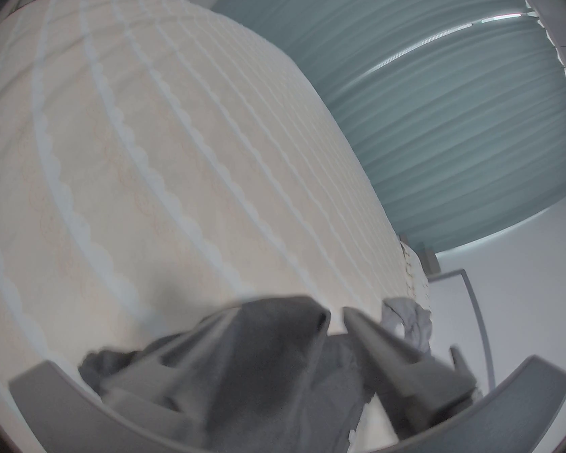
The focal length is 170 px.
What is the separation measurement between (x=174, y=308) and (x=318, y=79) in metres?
1.577

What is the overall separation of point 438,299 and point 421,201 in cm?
80.9

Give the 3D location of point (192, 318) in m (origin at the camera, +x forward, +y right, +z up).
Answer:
(0.125, -0.074, -0.075)

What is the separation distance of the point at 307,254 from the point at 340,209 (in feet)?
0.717

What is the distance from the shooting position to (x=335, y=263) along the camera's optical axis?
1.055ft

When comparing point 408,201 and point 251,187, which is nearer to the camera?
point 251,187

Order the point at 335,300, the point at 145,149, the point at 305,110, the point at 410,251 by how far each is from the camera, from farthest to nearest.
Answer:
the point at 410,251 → the point at 305,110 → the point at 335,300 → the point at 145,149

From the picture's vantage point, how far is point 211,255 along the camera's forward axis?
6.16 inches

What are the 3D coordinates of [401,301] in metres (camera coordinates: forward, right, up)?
(0.442, 0.359, -0.232)

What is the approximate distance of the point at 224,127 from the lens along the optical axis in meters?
0.222

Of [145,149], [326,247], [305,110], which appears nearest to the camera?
[145,149]

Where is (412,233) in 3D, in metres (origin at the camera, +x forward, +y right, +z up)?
(1.398, 1.210, -0.066)

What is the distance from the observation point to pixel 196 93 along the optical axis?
0.650ft

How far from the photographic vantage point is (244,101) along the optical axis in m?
0.278

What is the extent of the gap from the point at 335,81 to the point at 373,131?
0.488 metres

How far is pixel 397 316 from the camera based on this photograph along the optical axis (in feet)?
1.381

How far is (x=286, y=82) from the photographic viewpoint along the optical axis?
51.7 cm

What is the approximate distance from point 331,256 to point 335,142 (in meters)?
0.595

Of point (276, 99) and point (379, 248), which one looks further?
point (379, 248)

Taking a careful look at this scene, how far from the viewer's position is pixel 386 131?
42.88 inches

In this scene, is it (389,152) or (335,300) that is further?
(389,152)

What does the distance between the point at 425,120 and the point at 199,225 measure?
5.045 ft

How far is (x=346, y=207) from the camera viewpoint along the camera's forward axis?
482 millimetres
